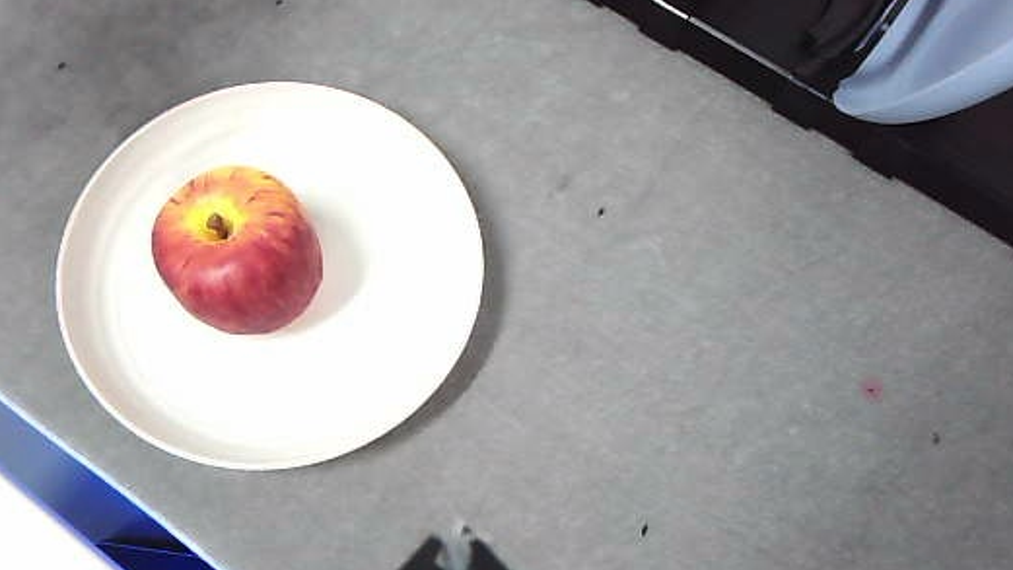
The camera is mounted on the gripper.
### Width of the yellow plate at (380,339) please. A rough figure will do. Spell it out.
Two hundred four millimetres

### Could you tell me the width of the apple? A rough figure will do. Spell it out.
Sixty-seven millimetres

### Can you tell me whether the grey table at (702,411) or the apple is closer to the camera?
The apple

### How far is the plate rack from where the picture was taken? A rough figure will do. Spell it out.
Four hundred ninety-one millimetres

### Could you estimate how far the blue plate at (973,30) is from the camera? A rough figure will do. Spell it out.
Three hundred sixty-one millimetres

